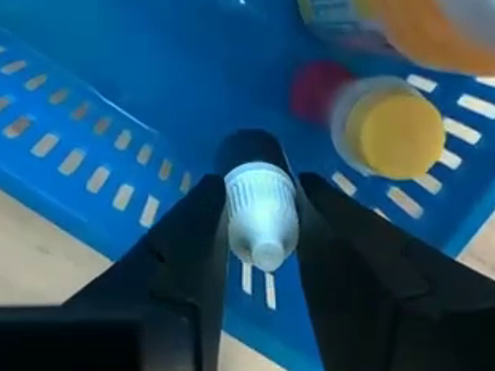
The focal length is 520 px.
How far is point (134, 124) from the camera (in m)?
0.155
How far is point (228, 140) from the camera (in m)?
0.145
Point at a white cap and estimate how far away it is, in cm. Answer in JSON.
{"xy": [258, 182], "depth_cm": 10.0}
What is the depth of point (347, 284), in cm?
7.6
